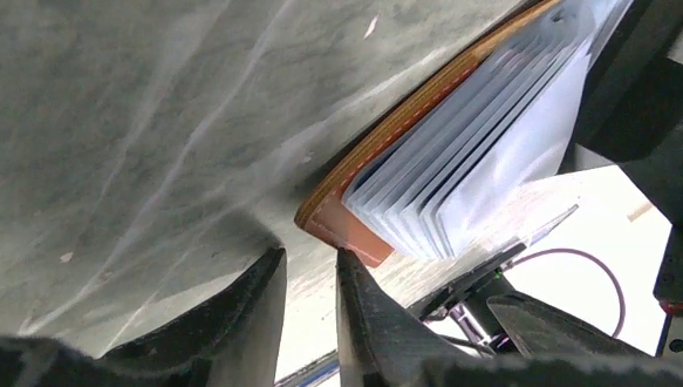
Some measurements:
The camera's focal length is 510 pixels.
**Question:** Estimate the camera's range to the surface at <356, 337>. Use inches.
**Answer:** The camera is 3.3in from the surface at <356, 337>.

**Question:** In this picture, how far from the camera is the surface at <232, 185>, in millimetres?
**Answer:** Roughly 104mm from the viewpoint.

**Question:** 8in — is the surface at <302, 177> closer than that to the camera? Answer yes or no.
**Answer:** yes

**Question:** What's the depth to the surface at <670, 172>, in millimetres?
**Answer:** The surface at <670, 172> sits about 202mm away.

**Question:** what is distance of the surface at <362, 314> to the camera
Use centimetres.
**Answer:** Around 9.3cm.

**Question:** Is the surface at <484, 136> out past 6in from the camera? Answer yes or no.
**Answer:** no

